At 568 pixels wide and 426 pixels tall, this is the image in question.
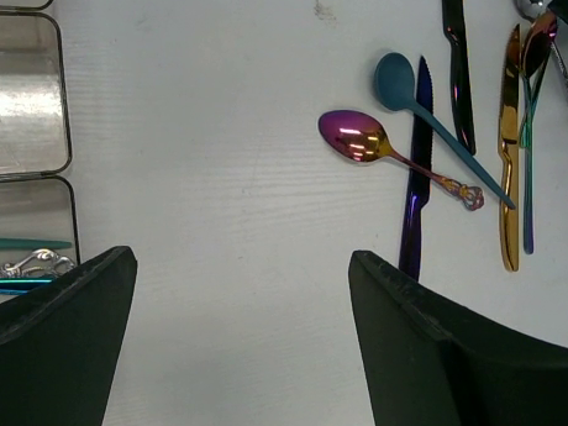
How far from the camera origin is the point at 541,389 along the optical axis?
51 mm

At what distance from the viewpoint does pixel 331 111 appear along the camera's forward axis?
0.347m

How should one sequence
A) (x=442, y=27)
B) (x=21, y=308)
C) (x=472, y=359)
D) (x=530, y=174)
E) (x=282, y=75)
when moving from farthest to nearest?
(x=530, y=174) → (x=442, y=27) → (x=282, y=75) → (x=21, y=308) → (x=472, y=359)

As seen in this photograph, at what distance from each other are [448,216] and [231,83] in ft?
0.667

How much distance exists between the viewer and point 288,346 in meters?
0.336

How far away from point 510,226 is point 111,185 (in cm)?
32.6

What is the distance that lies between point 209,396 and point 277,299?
77mm

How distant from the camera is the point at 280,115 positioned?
33.5cm

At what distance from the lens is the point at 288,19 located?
33.8cm

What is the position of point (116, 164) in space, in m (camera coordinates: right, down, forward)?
(-0.102, -0.030, 0.290)

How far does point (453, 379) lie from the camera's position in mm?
73

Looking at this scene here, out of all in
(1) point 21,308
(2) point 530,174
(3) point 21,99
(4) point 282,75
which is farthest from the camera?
(2) point 530,174

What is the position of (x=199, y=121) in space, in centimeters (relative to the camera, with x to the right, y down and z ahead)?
(-5.5, -6.0, 31.1)

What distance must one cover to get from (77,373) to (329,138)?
0.268 metres

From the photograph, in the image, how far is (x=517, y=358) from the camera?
6.9 centimetres

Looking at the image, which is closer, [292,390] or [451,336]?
[451,336]

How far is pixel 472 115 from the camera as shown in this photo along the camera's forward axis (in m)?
0.399

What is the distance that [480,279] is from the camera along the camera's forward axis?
0.407m

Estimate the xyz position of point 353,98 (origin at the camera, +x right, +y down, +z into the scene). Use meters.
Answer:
(0.051, -0.085, 0.359)

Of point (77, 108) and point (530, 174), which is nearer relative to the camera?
point (77, 108)

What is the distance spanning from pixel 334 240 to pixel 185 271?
0.109 m

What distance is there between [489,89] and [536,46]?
0.205 ft

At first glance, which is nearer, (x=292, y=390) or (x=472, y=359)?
(x=472, y=359)
